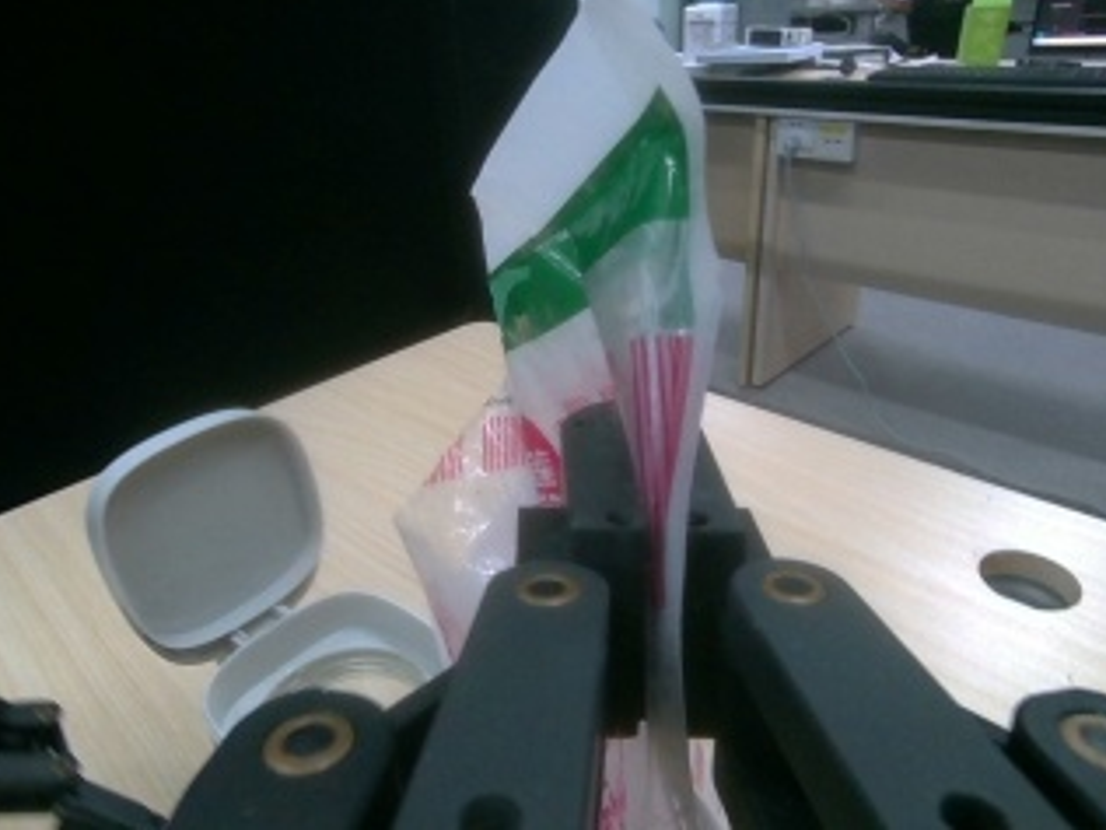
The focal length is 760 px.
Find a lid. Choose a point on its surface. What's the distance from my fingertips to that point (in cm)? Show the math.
Where the fingertips would meet: at (611, 454), depth ≈ 11.2 cm
Lid: at (204, 506), depth ≈ 25.6 cm
Forward = object depth − fingertip depth = 25.6 − 11.2 = 14.4 cm
Right of the fingertips ≈ -12.6 cm
Down from the fingertips ≈ 2.6 cm
Straight-line distance = √(forward² + right² + down²) = √(14.4² + (-12.6)² + 2.6²) = 19.3 cm
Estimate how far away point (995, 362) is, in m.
1.977
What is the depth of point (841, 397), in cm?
187.0
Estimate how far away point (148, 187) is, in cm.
83.3
